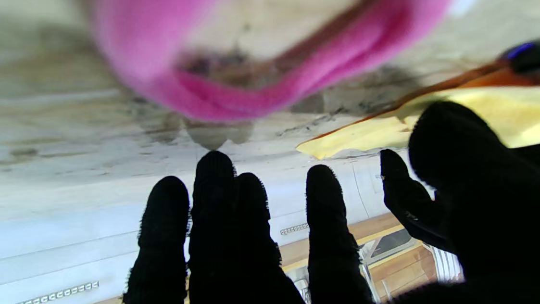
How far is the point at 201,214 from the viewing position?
0.103 meters

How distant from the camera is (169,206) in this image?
4.24 inches

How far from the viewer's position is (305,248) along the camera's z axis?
0.464m

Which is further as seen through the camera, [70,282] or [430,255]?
[430,255]

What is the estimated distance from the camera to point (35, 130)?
2.52 inches

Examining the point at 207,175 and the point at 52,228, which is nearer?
the point at 207,175

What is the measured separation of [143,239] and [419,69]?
11.2 centimetres

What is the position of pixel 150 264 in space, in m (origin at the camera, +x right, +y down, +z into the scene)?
(-0.046, 0.043, 0.099)

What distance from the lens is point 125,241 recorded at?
1.123 feet

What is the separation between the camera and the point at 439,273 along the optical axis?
0.589 metres

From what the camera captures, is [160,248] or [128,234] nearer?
[160,248]

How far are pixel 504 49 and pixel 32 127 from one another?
11.3cm

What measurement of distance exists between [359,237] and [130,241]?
1.364 ft

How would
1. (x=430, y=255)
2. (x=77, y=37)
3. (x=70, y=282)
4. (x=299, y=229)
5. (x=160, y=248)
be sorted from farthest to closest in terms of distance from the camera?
(x=430, y=255)
(x=299, y=229)
(x=70, y=282)
(x=160, y=248)
(x=77, y=37)

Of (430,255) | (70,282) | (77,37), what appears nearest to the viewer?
(77,37)

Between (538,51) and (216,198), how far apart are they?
4.11 inches

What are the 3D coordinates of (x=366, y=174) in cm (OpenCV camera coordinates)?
(22.4, 5.3, 60.9)

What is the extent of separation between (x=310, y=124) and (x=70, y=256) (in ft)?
1.168

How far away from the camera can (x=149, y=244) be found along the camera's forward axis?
103 mm

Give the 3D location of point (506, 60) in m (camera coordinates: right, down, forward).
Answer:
(0.061, -0.024, 0.068)

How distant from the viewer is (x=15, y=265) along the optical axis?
0.925 feet

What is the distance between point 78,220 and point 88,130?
327mm

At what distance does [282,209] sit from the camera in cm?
46.7
